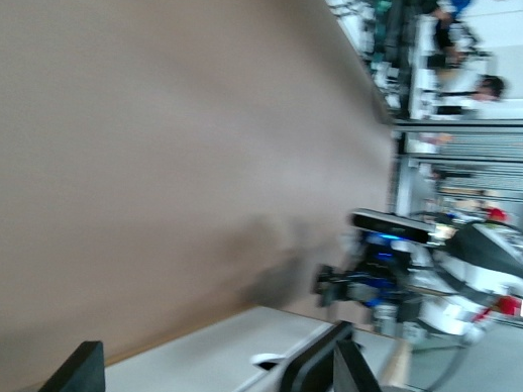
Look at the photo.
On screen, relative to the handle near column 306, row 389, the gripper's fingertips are higher.
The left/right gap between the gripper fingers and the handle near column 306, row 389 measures 0.05 meters to the right.
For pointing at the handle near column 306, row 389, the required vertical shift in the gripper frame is down.
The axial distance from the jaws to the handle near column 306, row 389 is 0.11 meters.
